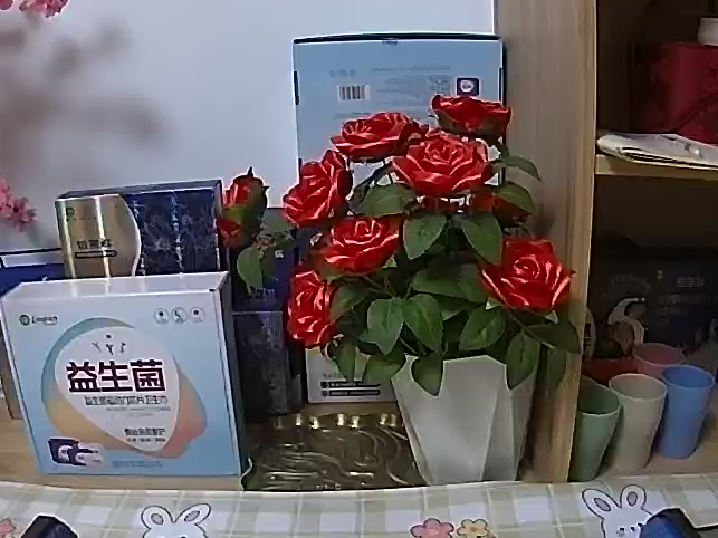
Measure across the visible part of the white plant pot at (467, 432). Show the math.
Actual span ~ 13.0 cm
Opposite edges: (404, 423), (527, 416)
Apparent span = sqrt((527 - 404)**2 + (423 - 416)**2) = 123 px
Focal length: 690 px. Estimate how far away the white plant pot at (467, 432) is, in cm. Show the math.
Distance from the camera = focal length * actual span / apparent span = 690 * 13.0 / 123 = 72.9 cm
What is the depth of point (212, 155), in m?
0.954
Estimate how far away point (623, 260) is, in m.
0.835
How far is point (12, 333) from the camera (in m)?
0.731
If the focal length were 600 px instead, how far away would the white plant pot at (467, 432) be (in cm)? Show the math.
Distance from the camera = focal length * actual span / apparent span = 600 * 13.0 / 123 = 63.4 cm
